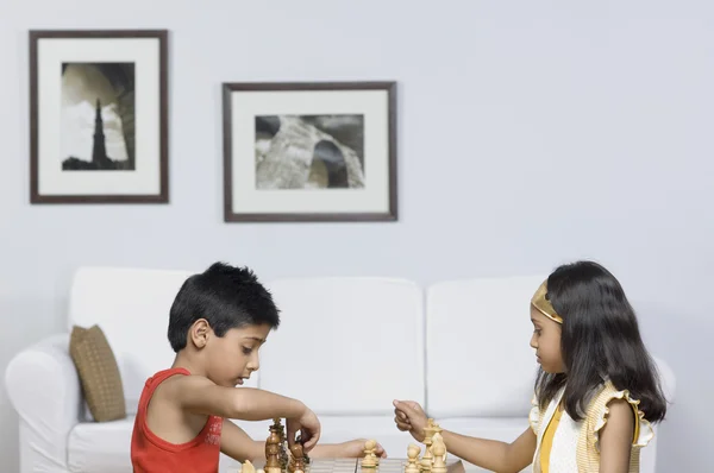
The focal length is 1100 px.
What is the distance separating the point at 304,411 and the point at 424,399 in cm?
229

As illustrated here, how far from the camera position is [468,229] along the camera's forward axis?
15.8 feet

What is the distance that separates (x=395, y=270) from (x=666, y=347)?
123 centimetres

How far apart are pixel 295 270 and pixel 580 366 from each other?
8.58 feet

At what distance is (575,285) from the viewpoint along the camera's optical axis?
2363 mm

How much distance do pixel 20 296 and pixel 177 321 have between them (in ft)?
9.11

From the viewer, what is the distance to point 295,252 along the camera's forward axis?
15.9ft

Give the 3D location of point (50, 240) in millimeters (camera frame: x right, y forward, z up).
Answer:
(-1352, 4844, -18)

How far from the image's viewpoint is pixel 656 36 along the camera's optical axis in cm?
476

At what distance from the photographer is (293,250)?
483 centimetres

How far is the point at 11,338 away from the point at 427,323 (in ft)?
6.09

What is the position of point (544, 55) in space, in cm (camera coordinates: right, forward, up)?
(82, 478, 79)

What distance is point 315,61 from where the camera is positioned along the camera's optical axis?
15.8 ft

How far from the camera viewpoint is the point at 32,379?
3969 millimetres

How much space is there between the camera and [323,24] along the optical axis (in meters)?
4.79

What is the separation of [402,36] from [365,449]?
275 centimetres

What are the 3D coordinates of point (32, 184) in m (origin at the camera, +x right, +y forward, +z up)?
(-1.42, 4.82, 0.23)

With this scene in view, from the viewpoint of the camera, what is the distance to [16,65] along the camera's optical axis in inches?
191
